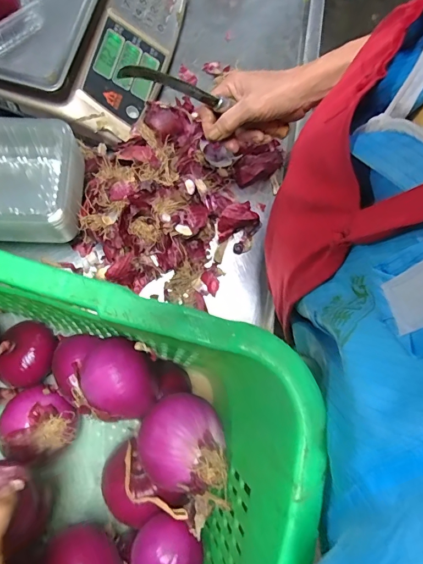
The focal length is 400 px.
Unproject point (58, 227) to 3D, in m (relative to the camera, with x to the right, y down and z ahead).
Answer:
(-0.182, -0.066, 0.454)

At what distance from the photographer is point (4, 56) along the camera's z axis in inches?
18.74

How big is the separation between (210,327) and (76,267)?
342 millimetres

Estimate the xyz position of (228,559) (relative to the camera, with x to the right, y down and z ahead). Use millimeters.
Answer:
(11, 221, 339)

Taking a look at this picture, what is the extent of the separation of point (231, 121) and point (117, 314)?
0.276m

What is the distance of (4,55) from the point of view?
476mm

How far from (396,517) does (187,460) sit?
9.21 inches

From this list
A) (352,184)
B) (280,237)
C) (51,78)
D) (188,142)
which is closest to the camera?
(352,184)

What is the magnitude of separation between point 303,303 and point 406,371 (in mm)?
115

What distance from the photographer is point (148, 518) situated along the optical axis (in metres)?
0.414

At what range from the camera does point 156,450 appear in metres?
0.379

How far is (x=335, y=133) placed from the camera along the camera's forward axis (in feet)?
0.878

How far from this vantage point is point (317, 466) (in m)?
0.248

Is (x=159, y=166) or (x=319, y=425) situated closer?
(x=319, y=425)

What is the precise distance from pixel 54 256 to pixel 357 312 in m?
0.439

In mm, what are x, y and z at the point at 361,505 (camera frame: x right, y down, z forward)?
(67, 101, 197)

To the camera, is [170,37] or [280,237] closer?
[280,237]

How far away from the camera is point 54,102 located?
51.0cm

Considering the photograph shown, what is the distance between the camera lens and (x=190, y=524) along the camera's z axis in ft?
1.261

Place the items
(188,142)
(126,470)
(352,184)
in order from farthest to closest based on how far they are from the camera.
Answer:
(188,142) → (126,470) → (352,184)

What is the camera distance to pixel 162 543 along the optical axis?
0.375 m

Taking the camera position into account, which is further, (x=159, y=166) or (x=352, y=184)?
(x=159, y=166)

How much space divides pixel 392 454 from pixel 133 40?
0.608 m
